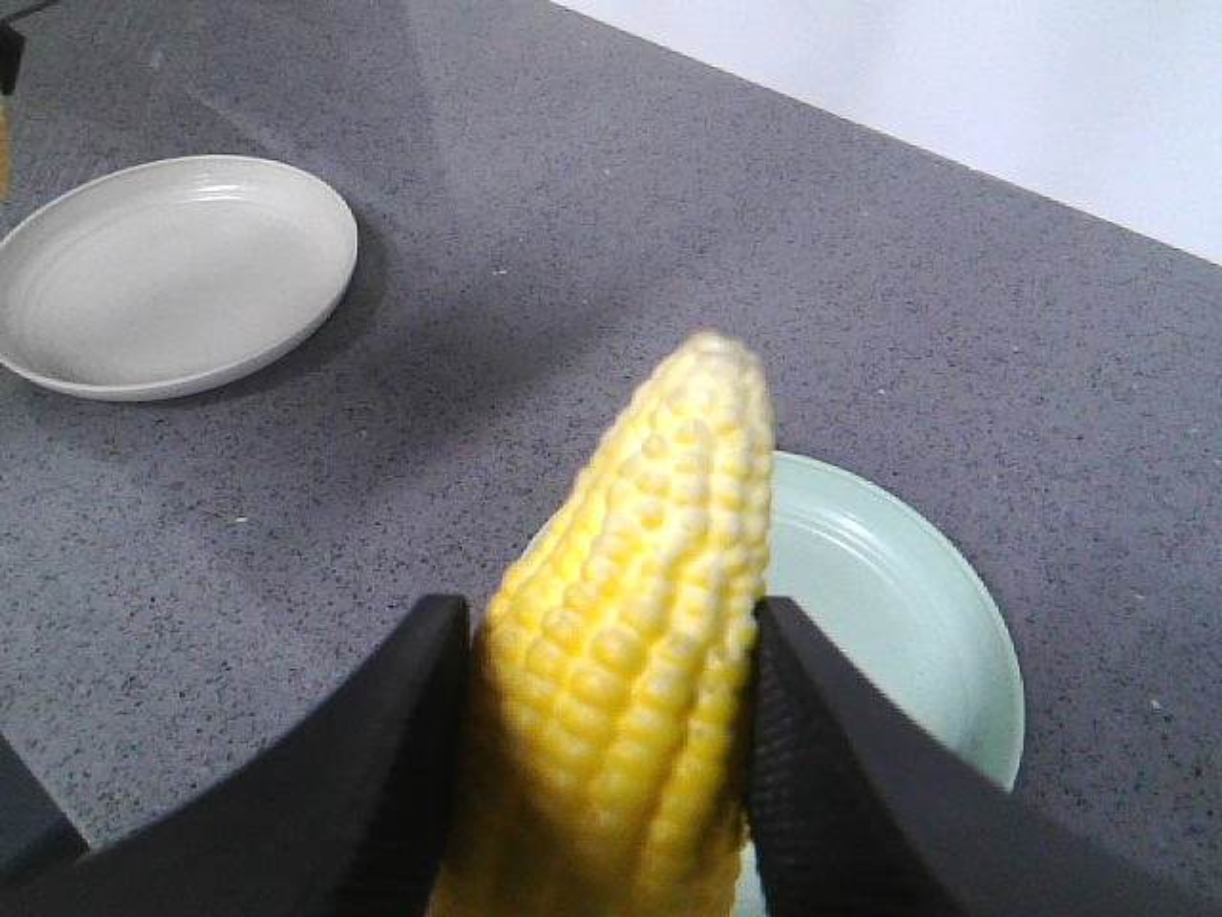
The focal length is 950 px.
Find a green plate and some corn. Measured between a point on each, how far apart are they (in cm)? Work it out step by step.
Green plate: pixel (871, 572), depth ~ 39.3 cm
Corn: pixel (604, 746), depth ~ 10.0 cm
Difference across the image ~ 11.2 cm
Depth difference = 39.3 - 10.0 = 29.3 cm
Distance = sqrt(difference across the image**2 + depth difference**2) = sqrt(11.2**2 + 29.3**2) = 31.4 cm
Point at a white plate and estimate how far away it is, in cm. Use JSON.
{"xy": [172, 276], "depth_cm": 52.7}
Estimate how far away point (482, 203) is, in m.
0.590
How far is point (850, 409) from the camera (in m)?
0.468
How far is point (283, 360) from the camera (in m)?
0.494
